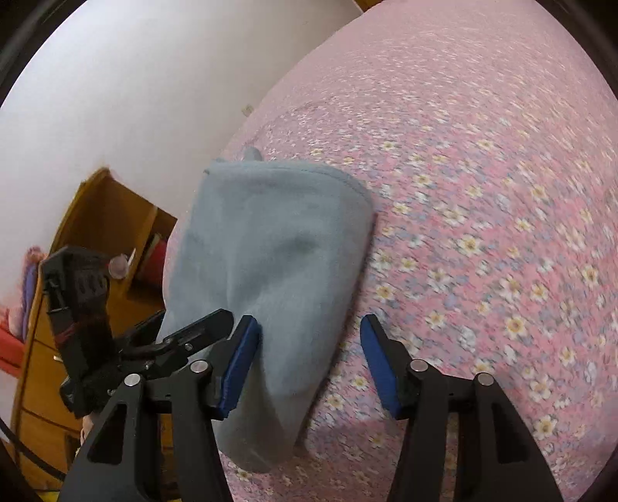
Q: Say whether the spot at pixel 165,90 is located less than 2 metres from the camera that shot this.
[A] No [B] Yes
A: [B]
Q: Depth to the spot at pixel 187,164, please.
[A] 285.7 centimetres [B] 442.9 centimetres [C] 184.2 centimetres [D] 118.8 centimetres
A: [D]
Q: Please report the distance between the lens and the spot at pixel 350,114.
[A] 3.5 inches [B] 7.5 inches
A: [B]
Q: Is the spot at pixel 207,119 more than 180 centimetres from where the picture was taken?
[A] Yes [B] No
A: [B]
